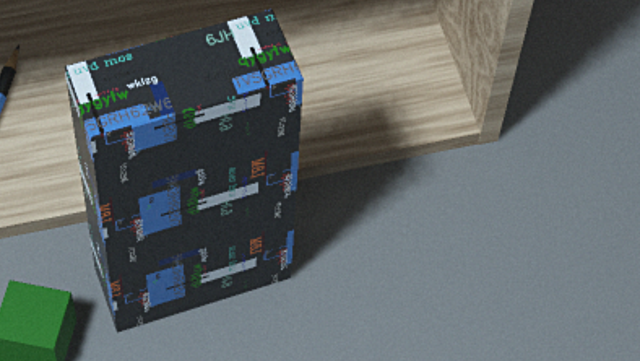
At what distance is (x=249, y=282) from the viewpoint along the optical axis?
0.784 meters

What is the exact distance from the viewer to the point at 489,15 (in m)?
0.778

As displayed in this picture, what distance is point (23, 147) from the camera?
0.817 metres

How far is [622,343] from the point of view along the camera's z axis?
0.788 metres

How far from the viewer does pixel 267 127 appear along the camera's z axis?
0.672 m

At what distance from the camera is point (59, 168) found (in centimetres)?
81.2

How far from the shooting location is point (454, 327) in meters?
0.788

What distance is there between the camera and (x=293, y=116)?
672 mm
